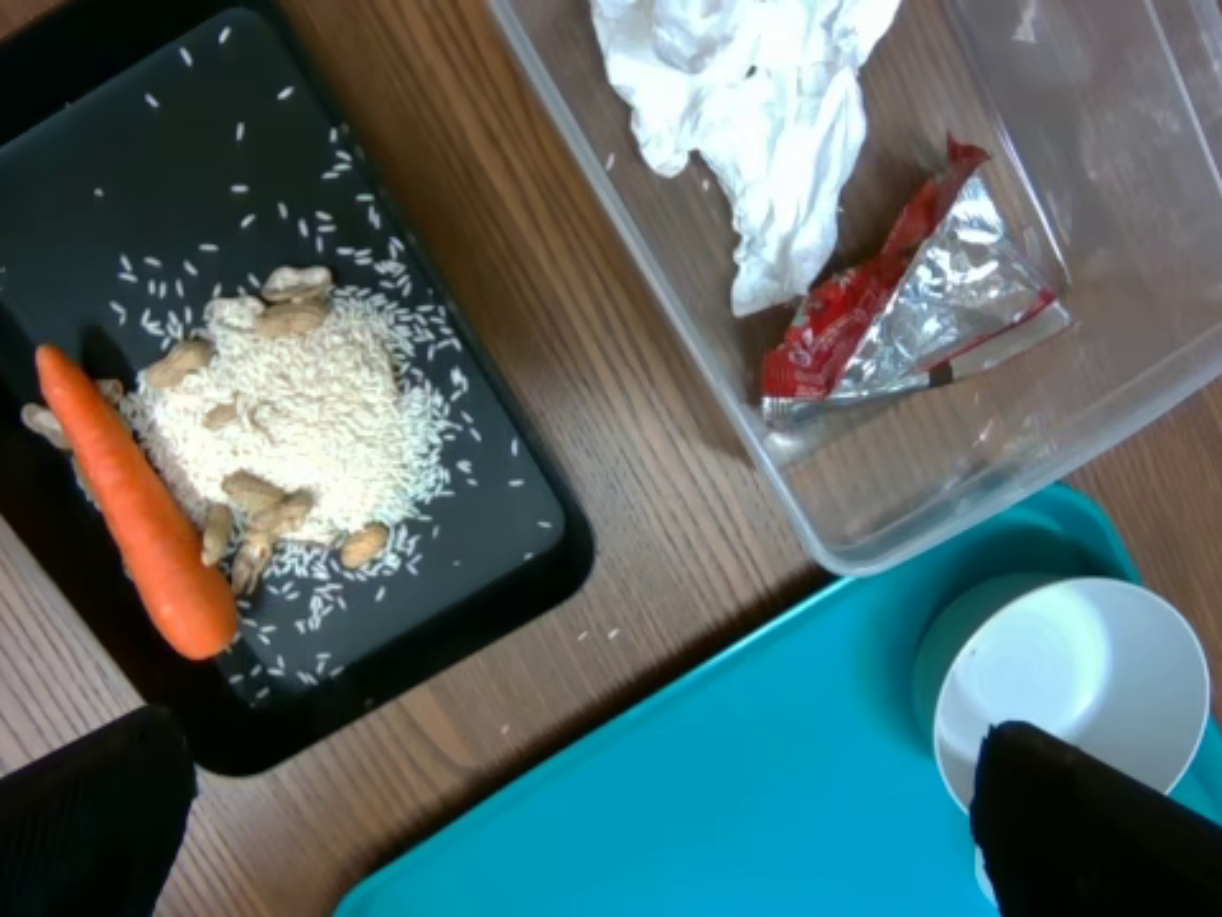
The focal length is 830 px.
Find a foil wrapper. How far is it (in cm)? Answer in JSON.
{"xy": [925, 317], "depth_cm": 31.3}
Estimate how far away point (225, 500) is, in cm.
33.5
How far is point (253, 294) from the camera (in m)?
0.328
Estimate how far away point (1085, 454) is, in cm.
26.9
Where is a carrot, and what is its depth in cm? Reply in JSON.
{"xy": [184, 587], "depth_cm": 32.4}
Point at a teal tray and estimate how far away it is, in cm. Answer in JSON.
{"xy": [749, 801], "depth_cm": 39.0}
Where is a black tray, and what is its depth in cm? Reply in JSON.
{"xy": [59, 164], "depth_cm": 31.5}
